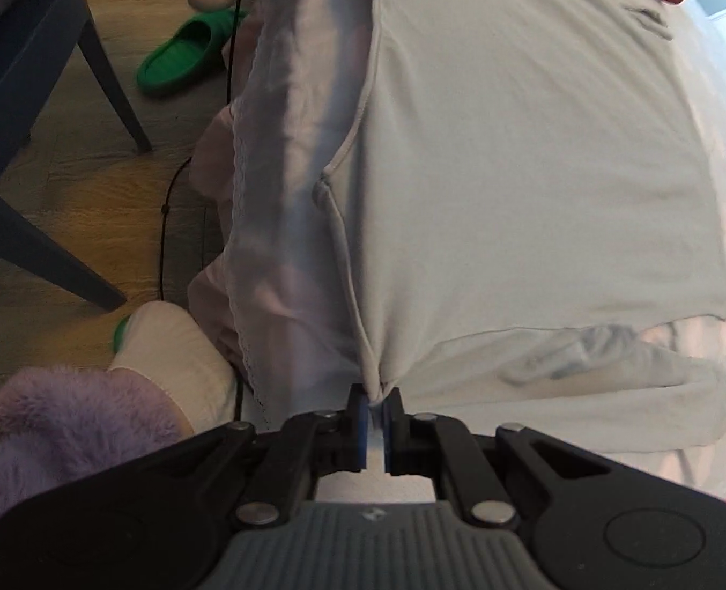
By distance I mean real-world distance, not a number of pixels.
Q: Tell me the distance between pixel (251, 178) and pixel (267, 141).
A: Straight line: 2.8 centimeters.
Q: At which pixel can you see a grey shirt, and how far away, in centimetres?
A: (518, 182), 23.9 centimeters
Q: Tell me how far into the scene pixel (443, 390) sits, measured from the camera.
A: Roughly 21.6 centimeters.
